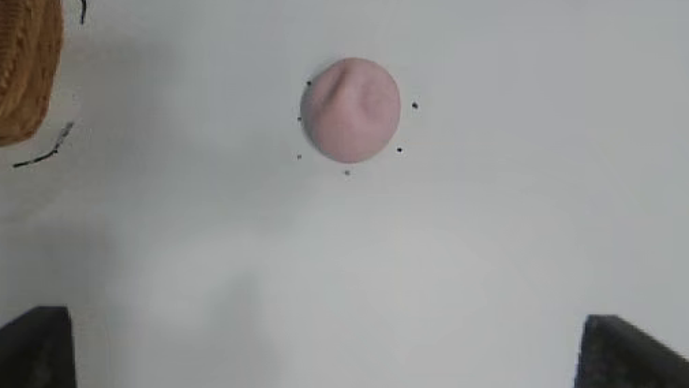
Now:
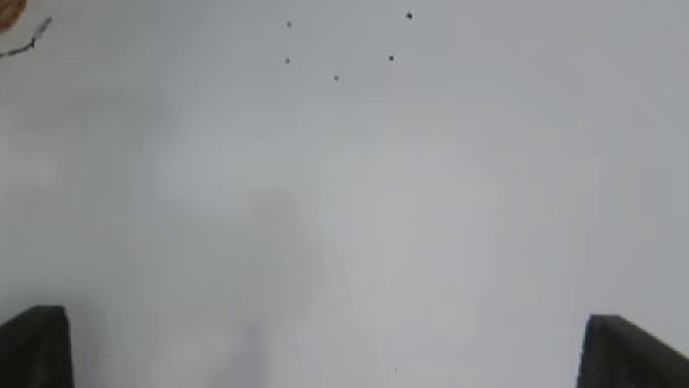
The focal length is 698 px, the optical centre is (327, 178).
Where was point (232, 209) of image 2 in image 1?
[254, 311]
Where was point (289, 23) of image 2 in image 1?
[299, 118]
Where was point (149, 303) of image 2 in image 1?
out of view
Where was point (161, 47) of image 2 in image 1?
[178, 147]
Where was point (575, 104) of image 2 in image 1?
[577, 191]
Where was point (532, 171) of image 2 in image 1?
[539, 262]
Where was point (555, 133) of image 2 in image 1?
[560, 221]
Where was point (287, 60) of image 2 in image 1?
[299, 156]
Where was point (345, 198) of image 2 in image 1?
[361, 296]
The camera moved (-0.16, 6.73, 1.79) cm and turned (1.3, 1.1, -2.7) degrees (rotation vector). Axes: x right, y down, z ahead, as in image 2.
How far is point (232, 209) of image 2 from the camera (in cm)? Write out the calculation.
Match in image 1: (254, 311)
Lens distortion: small
With the camera's turn undone = (254, 311) rotated by (-1.3, -1.1, 2.7) degrees = (233, 324)
Disparity in y = 324 − 209 = 115 px
Pixels from centre = 324 − 178 = 146 px
Depth = (focal length × move down − pixels from centre × move ahead) ÷ disparity = (698 × 6.73 − 146 × 1.79) ÷ 115 = (4697.54 − 261.34) ÷ 115 = 4436.2 ÷ 115 = 38.6 cm
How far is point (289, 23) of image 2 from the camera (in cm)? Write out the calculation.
Match in image 1: (299, 118)
Lens distortion: small
With the camera's turn undone = (299, 118) rotated by (-1.3, -1.1, 2.7) degrees = (288, 132)
Disparity in y = 132 − 23 = 109 px
Pixels from centre = 132 − 178 = -46 px
Depth = (focal length × move down − pixels from centre × move ahead) ÷ disparity = (698 × 6.73 − (-46) × 1.79) ÷ 109 = (4697.54 − (-82.34)) ÷ 109 = 4779.88 ÷ 109 = 43.9 cm
